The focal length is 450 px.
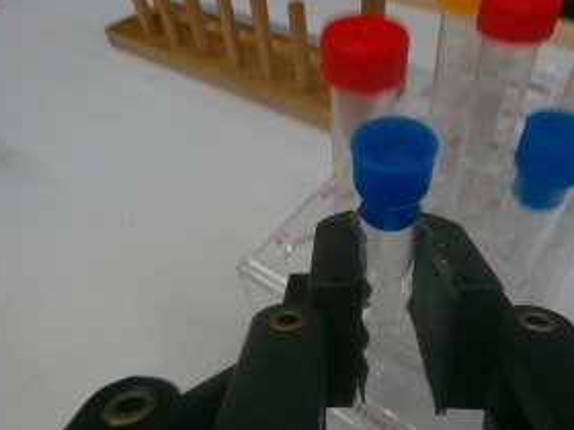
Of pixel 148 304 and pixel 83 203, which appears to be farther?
pixel 83 203

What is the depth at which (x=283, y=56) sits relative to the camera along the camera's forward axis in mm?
325

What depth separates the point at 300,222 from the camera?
138mm

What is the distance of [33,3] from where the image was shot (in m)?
0.47

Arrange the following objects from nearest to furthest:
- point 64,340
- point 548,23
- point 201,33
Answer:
point 548,23 → point 64,340 → point 201,33

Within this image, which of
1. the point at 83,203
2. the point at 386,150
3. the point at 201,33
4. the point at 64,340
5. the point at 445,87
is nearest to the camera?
the point at 386,150

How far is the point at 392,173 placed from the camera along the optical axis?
65mm

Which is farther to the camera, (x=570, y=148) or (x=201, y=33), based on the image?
(x=201, y=33)

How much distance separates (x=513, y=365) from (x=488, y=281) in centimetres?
1.5

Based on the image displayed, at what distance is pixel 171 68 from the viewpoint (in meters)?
0.35

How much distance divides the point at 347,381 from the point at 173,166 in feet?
0.73

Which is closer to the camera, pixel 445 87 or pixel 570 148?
pixel 570 148

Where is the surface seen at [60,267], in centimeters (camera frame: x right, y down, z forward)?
(-11.0, 2.6, 23.2)

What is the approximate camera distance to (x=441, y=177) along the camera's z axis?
15.2cm

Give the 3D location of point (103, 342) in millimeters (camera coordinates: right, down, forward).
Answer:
(-78, 55, 200)

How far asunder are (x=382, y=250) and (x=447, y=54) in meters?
0.11

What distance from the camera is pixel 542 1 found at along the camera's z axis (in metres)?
0.11

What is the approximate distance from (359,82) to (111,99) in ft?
0.91

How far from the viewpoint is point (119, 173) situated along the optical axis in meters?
0.28

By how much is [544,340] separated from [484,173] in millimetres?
99

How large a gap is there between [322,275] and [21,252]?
0.22 m

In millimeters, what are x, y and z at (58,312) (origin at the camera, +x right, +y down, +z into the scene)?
(-103, 45, 214)

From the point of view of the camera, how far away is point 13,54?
1.295 ft
